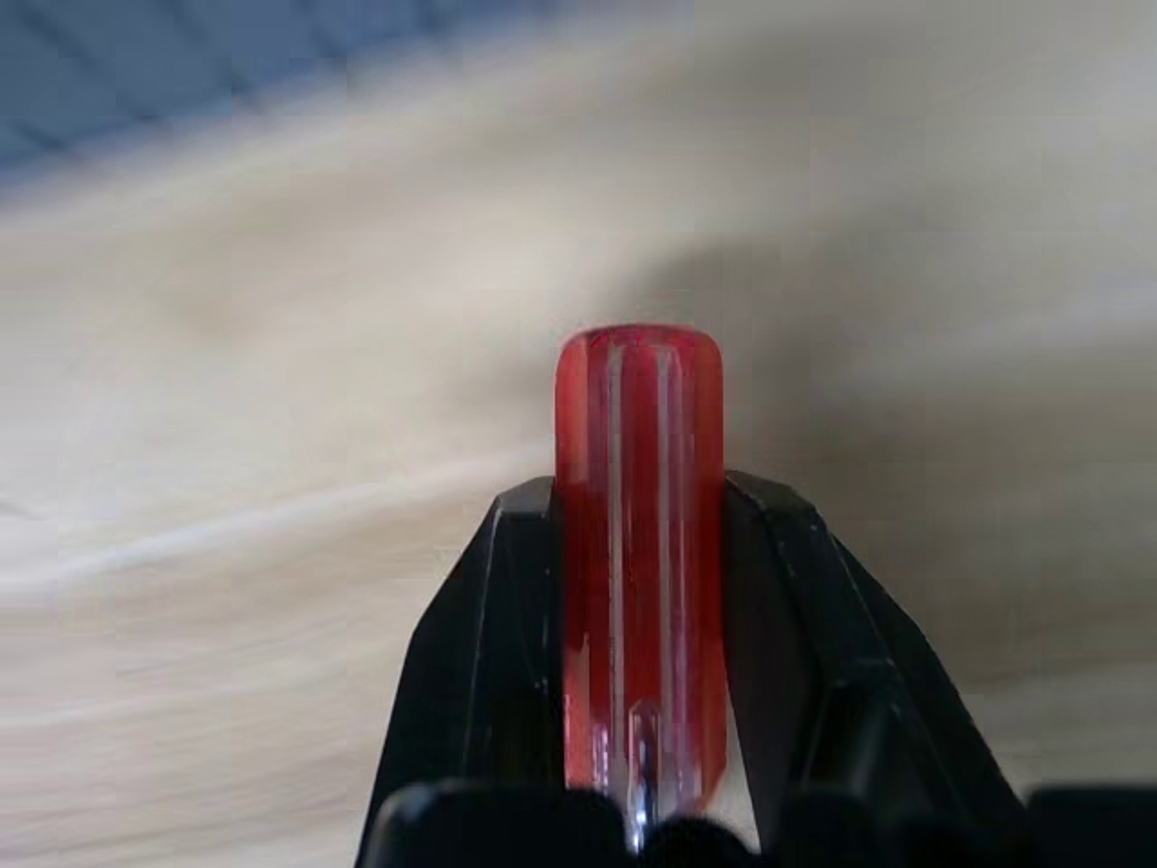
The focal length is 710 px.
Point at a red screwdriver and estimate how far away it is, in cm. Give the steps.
Pixel: (640, 545)
Endpoints: (638, 324), (643, 827)
Apparent size = sqrt((643 - 638)**2 + (827 - 324)**2) = 503 px
Real size ~ 6.6 cm
Distance = focal length * real size / apparent size = 710 * 6.6 / 503 = 9.3 cm
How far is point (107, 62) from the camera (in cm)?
15.5
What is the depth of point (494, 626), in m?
0.068
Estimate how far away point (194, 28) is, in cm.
15.1
